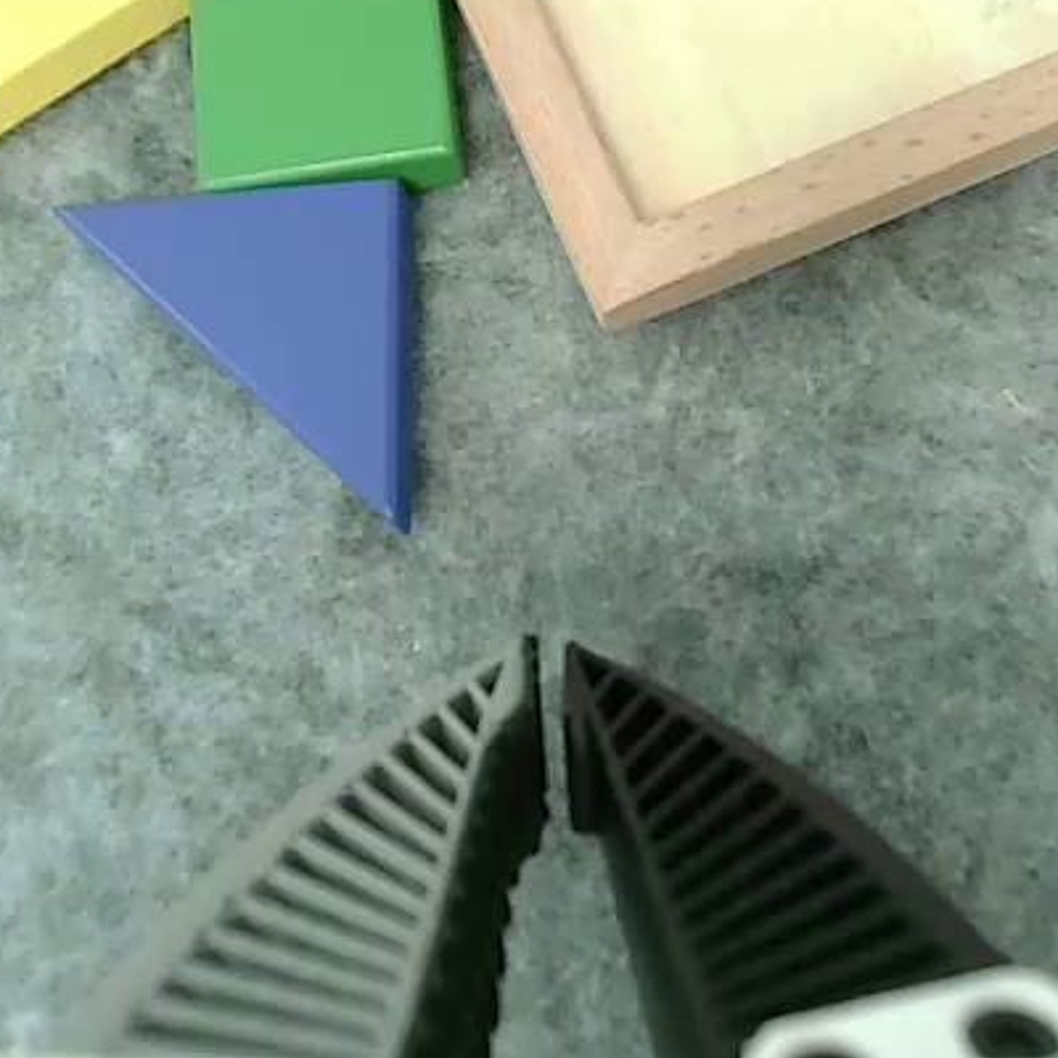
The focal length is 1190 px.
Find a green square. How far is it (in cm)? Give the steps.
Pixel: (318, 48)
Opposite edges: (193, 75), (446, 60)
Apparent span = √((446 − 193)² + (75 − 60)²) = 253 px
Physical span ≈ 3.3 cm
Distance from the camera = focal length × physical span / apparent span = 1190 × 3.3 / 253 = 15.5 cm
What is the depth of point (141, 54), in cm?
16.6
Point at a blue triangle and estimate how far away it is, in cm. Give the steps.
Pixel: (289, 281)
Opposite edges: (231, 373), (401, 191)
Apparent span = √((401 − 231)² + (373 − 191)²) = 249 px
Physical span ≈ 3.1 cm
Distance from the camera = focal length × physical span / apparent span = 1190 × 3.1 / 249 = 14.8 cm
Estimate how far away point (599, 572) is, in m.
0.146
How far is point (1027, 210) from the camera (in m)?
0.153
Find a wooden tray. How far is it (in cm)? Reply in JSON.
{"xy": [747, 70], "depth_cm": 15.8}
